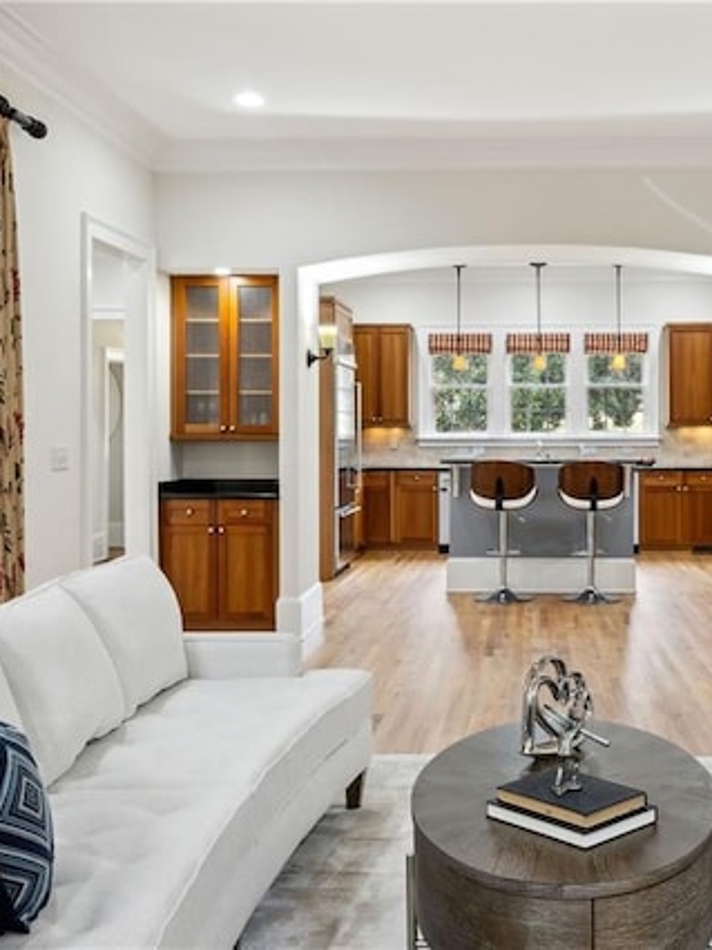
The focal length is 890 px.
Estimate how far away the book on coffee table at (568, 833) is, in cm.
185.8
